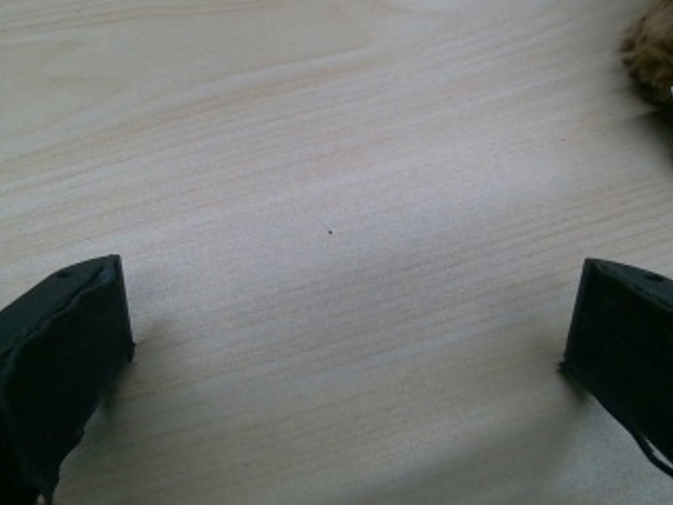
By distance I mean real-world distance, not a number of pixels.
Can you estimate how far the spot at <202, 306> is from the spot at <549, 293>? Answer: 80 mm
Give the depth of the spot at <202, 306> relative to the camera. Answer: 103 mm
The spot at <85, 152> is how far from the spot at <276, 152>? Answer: 51 mm
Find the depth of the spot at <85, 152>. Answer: 118 mm
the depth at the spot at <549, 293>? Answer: 108 mm
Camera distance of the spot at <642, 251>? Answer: 113 mm
